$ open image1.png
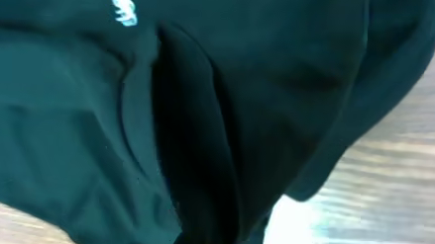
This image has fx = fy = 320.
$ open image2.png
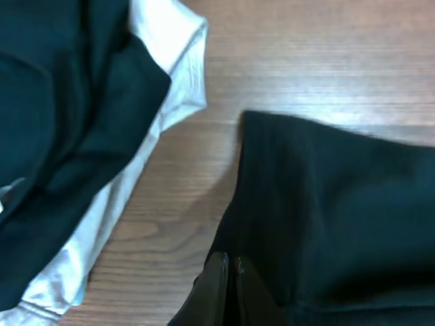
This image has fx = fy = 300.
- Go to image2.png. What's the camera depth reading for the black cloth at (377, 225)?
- 23.0 centimetres
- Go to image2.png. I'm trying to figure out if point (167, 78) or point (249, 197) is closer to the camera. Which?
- point (167, 78)
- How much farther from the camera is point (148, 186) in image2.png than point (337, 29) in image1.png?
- 6.3 centimetres
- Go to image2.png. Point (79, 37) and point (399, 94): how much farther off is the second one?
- 10.3 centimetres
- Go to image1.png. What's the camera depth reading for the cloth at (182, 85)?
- 22.8 centimetres
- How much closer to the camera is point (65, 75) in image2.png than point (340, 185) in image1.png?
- 9.0 centimetres
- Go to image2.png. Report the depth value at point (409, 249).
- 22.7 centimetres
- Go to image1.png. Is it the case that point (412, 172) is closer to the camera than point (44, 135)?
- yes
